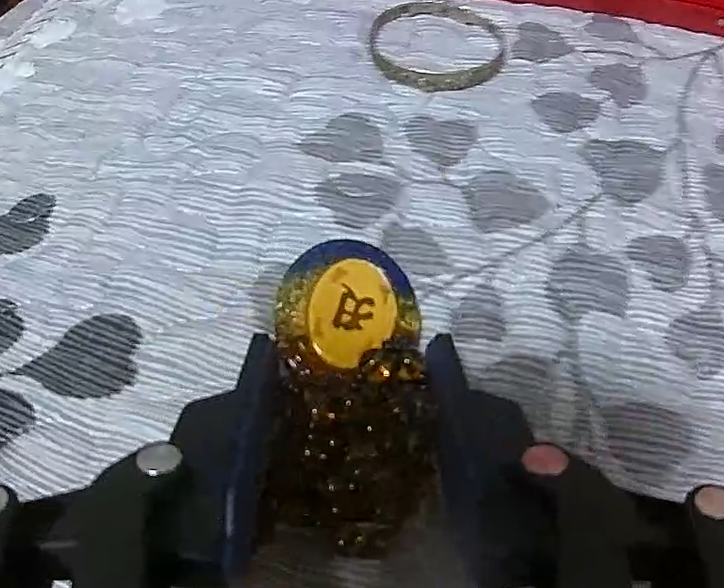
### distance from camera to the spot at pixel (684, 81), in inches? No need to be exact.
Approximately 7 inches.

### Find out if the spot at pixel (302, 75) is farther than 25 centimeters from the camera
No

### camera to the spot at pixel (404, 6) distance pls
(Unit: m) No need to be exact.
Around 0.20 meters.

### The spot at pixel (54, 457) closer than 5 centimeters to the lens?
No

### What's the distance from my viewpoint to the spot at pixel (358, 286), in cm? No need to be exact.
Around 12 centimeters.

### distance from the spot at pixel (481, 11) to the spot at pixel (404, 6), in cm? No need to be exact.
approx 3 centimeters

